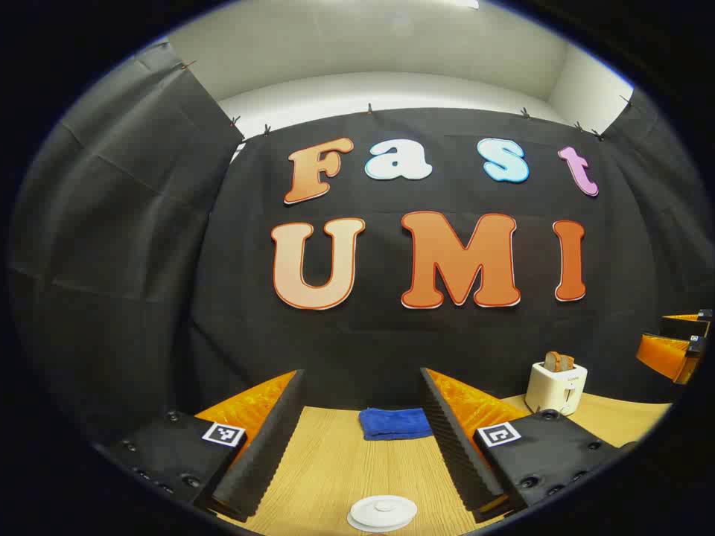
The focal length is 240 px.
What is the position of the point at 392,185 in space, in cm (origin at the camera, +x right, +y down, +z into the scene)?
(12.6, -34.9, 84.8)

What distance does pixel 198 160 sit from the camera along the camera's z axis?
0.77 metres

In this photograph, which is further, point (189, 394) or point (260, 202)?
point (260, 202)

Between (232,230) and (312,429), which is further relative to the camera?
(232,230)

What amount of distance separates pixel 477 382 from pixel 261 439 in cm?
81.9

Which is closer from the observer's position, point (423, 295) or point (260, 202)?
point (423, 295)

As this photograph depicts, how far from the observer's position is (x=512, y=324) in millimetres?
647

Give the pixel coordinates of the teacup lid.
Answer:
(383, 512)

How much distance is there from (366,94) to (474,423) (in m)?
1.72

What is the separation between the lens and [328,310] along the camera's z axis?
0.77 meters

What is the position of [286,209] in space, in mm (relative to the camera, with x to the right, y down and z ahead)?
(-284, -264, 908)

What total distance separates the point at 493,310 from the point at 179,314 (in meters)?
1.05

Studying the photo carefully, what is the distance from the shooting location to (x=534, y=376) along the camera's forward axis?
53.1 centimetres

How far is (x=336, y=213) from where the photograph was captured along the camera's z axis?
2.817 feet

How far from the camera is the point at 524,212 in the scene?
0.70 m

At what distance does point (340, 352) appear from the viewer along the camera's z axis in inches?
29.10

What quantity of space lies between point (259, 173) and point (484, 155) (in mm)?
993

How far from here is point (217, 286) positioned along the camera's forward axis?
79.6 centimetres
